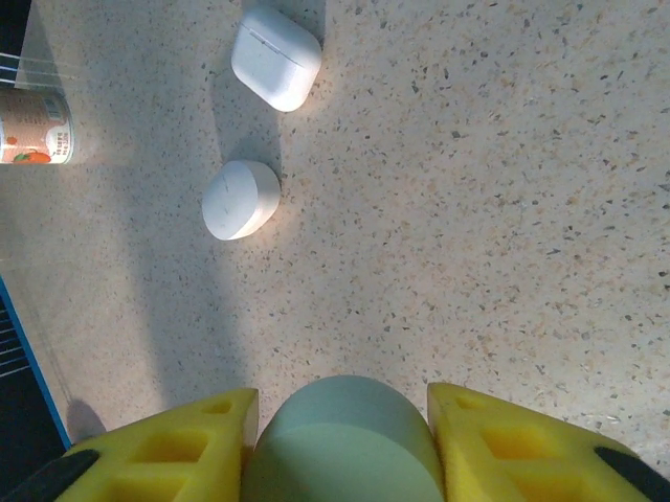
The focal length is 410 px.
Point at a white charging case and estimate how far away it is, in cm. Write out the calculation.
Position in the image: (275, 62)
Edge pixels: (252, 90), (296, 24)
Span in the image = √((296 - 252)² + (90 - 24)²) = 79 px
True span ≈ 4.4 cm
Distance = focal length × true span / span in the image = 410 × 4.4 / 79 = 22.8 cm
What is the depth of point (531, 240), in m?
0.180
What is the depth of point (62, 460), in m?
0.061
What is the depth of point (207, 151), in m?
0.299
